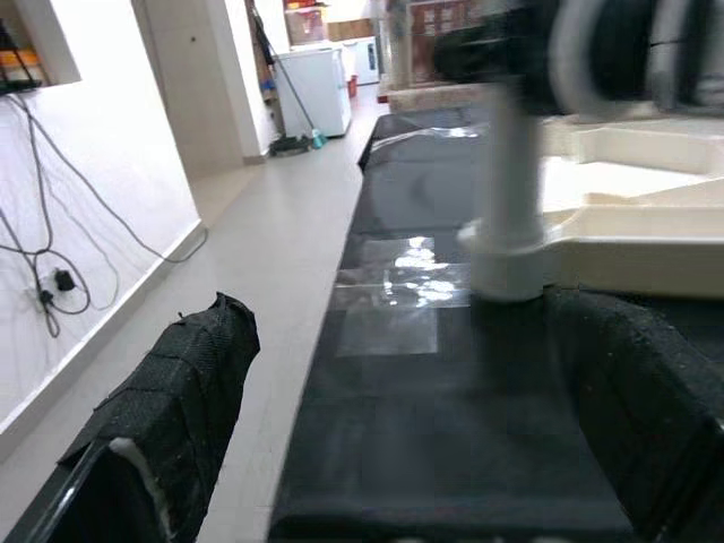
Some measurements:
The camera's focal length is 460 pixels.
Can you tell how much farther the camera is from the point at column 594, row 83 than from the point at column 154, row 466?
About 9.2 cm

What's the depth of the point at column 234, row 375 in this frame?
About 8.7 cm

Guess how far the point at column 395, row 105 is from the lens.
About 110.2 cm

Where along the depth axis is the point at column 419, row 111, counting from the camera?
About 78.7 cm

